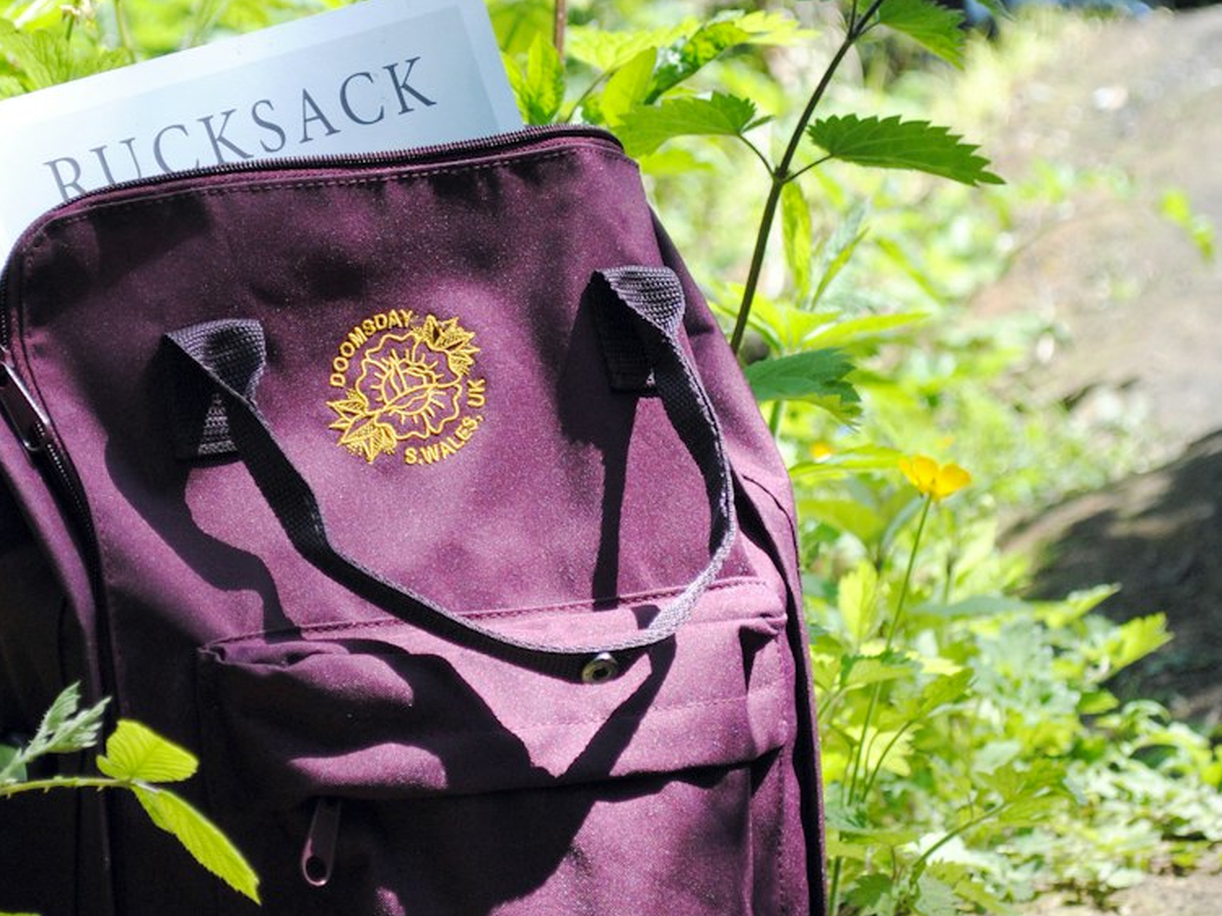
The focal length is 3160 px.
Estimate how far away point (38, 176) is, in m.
1.150
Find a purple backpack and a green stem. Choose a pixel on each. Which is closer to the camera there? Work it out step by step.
Purple backpack: at (383, 703), depth ≈ 106.3 cm
Green stem: at (786, 176), depth ≈ 122.0 cm
Comparison: 106.3 < 122.0
Answer: purple backpack
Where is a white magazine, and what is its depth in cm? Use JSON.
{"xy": [226, 113], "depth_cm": 119.5}
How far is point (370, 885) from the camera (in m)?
1.064
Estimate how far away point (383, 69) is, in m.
1.227
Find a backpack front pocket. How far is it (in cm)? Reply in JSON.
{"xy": [497, 892], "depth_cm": 107.6}
